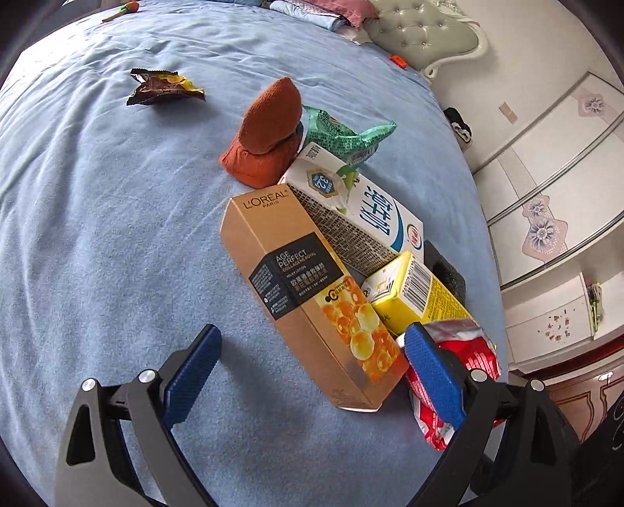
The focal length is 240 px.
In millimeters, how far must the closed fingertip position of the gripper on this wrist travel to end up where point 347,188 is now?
89

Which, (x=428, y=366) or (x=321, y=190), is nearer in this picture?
(x=428, y=366)

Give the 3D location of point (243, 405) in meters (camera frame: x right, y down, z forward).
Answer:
(-0.036, 0.075, 0.105)

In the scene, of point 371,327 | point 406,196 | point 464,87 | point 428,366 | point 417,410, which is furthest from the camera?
point 464,87

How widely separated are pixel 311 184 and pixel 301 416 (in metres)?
0.134

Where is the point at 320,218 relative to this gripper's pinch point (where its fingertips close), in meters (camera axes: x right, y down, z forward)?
(0.004, -0.060, 0.014)

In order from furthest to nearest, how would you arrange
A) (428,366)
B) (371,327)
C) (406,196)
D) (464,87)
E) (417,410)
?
(464,87), (406,196), (417,410), (371,327), (428,366)

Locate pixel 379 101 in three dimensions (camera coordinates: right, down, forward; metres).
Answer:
(0.138, -0.332, 0.410)

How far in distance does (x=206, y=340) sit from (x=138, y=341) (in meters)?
0.043

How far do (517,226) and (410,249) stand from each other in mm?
1688

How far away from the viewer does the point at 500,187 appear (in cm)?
140.8

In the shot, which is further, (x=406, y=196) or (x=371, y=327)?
(x=406, y=196)

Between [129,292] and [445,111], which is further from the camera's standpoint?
[445,111]

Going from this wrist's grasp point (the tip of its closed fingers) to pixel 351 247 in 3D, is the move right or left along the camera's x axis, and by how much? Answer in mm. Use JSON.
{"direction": "right", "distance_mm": 25}

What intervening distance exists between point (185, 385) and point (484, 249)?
1.439 ft

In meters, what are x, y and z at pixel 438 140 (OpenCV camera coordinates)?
(0.305, -0.293, 0.479)

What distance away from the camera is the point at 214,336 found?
0.341ft

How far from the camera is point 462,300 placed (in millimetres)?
199

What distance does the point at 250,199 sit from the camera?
11.5cm

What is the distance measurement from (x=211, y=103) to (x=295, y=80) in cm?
17.4

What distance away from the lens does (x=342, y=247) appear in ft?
0.523

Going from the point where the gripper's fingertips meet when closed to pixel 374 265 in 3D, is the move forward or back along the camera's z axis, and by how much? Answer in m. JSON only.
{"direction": "forward", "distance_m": 0.032}

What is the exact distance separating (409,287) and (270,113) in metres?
0.122

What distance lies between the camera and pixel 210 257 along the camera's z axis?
0.433 ft

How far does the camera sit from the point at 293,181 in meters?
0.132

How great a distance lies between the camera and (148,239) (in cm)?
11.8

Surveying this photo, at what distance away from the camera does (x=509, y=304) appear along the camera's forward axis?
46.17 inches
